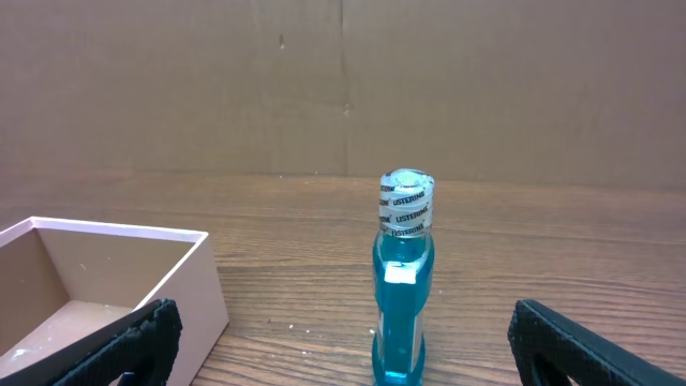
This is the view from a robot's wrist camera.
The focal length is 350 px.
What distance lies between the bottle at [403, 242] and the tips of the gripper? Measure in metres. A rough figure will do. 0.11
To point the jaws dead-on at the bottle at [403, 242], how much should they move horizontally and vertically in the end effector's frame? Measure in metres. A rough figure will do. right by 0.04, down by 0.04
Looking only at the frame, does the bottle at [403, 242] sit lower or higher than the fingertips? higher
